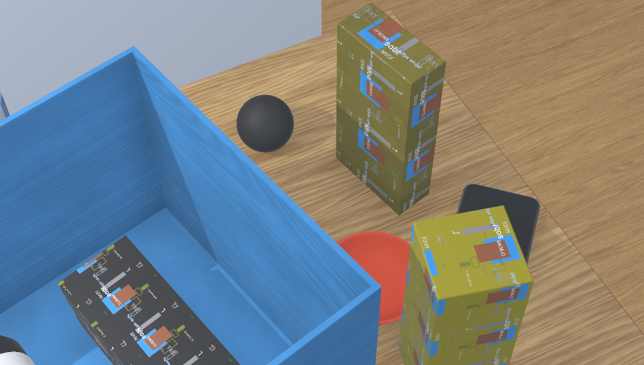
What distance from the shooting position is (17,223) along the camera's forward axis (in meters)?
0.886

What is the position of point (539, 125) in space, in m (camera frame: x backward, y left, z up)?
(-2.128, -0.444, 0.117)

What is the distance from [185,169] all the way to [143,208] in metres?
0.113

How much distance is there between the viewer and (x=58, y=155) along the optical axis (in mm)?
866

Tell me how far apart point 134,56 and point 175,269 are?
0.738ft

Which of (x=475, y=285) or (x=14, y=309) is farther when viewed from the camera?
(x=14, y=309)

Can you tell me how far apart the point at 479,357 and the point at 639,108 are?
57.50 inches

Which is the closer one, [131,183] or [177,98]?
[177,98]

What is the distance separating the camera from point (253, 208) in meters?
0.819

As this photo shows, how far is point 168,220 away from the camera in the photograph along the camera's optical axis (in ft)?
3.316

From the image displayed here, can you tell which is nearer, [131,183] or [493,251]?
[493,251]

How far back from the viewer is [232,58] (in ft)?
4.692

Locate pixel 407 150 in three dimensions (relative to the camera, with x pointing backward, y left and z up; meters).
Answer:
(-0.938, -0.077, 0.028)

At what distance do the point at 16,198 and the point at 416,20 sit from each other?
156.2cm

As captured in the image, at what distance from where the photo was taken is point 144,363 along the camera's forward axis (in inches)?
32.73

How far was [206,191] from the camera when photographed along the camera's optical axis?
889 mm

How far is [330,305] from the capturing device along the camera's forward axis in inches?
31.42
